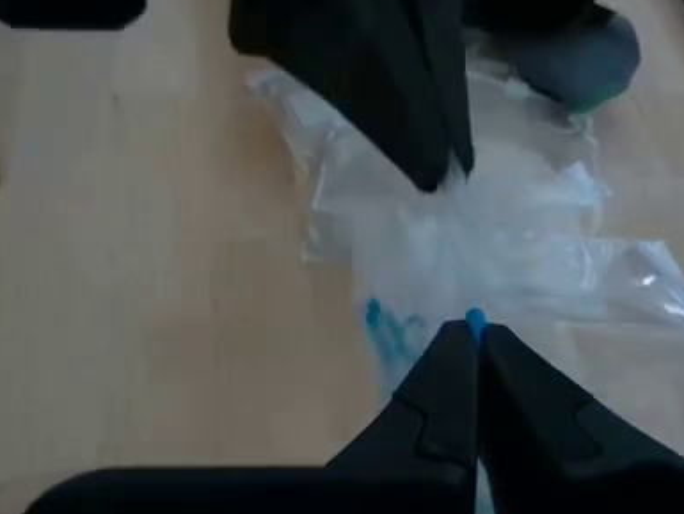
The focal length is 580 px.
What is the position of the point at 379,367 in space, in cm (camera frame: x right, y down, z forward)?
(1.7, 5.0, 26.1)

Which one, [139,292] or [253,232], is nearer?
[139,292]

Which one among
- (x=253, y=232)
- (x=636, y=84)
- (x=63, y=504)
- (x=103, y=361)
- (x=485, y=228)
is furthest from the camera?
(x=636, y=84)

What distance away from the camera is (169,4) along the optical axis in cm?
34.7

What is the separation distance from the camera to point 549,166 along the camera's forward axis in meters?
0.334

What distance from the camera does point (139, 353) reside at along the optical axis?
25.0 centimetres

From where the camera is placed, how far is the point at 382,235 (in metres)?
0.294

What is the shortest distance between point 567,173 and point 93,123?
10.21 inches

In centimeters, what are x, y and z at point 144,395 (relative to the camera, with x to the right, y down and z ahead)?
(-7.8, 5.5, 24.2)

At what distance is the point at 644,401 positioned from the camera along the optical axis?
10.69 inches

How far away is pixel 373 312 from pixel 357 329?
1.2 cm

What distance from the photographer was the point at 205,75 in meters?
0.326

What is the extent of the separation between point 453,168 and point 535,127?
0.239m

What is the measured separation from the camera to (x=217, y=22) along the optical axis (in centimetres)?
34.7

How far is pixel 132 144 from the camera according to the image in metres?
0.298

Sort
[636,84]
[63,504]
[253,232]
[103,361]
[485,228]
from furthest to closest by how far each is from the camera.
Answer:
1. [636,84]
2. [485,228]
3. [253,232]
4. [103,361]
5. [63,504]

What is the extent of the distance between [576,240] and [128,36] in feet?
0.893

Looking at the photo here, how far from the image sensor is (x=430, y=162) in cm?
13.3

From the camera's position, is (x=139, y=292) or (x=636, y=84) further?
(x=636, y=84)

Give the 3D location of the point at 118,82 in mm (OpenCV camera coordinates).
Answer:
(-115, -91, 315)

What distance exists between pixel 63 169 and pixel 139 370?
107 millimetres

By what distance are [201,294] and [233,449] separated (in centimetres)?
6.9

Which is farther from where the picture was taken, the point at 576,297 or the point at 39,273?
the point at 576,297
